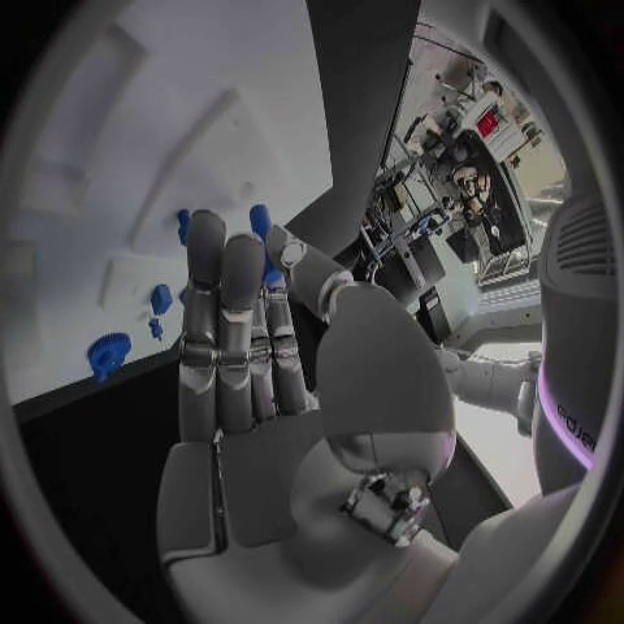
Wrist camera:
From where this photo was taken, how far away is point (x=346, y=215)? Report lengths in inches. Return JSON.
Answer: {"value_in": 13}
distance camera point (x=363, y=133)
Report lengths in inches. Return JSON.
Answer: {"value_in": 6}
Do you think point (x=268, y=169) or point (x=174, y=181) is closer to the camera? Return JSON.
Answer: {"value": "point (x=174, y=181)"}
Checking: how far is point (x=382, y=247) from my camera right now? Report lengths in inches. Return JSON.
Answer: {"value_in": 44}
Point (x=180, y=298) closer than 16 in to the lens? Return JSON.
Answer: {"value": true}
